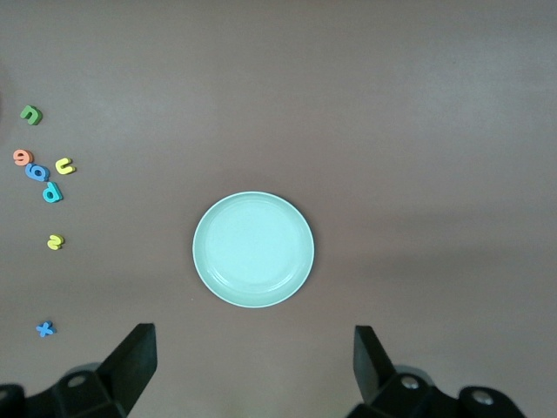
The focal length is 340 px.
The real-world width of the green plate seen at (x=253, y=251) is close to 20.1cm.
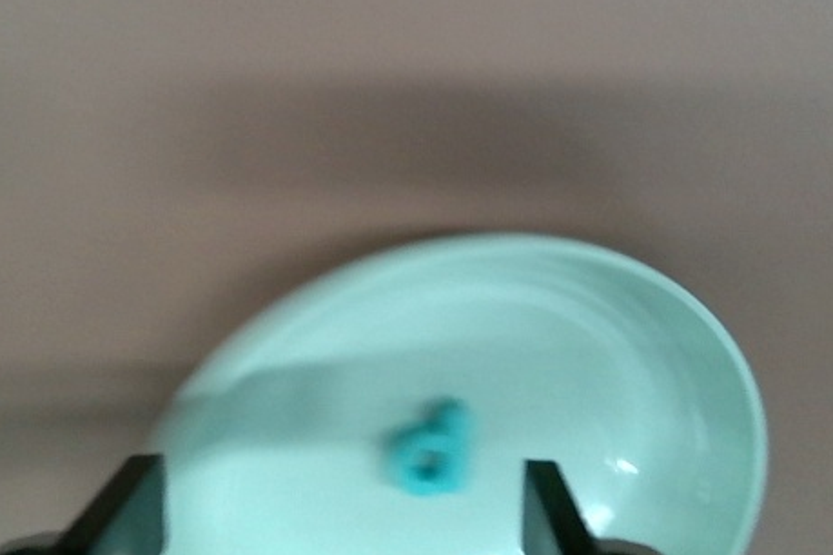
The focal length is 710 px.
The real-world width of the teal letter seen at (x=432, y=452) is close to 2.5cm.
